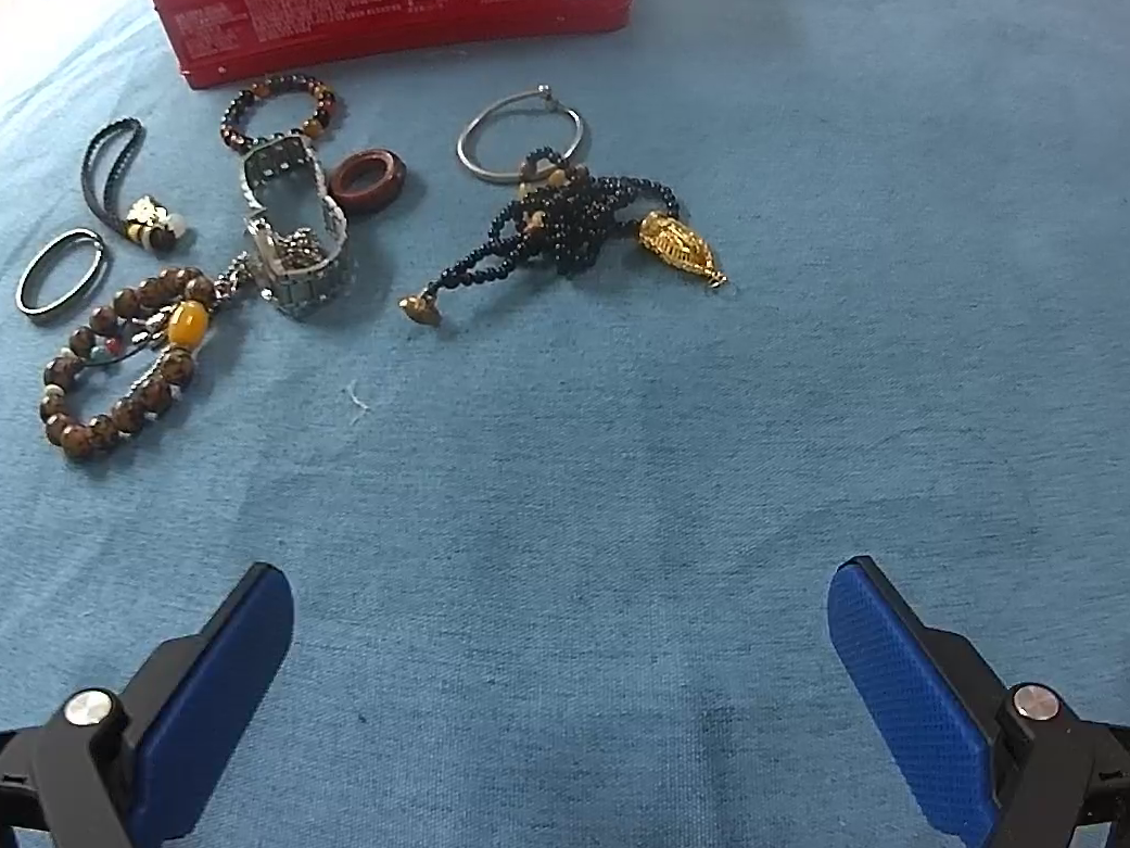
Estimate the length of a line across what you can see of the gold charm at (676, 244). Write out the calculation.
Physical span ≈ 3.1 cm
Opposite edges: (643, 219), (725, 281)
Span in pixels = √((725 - 643)² + (281 - 219)²) = 103 px
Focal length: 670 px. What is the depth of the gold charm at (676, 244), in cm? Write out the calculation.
Distance = focal length · physical span / span in pixels = 670 · 3.1 / 103 = 20.2 cm
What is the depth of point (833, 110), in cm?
24.5
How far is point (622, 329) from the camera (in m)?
0.189
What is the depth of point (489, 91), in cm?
26.5
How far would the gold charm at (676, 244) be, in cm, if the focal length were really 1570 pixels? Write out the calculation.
Distance = focal length · physical span / span in pixels = 1570 · 3.1 / 103 = 47.3 cm
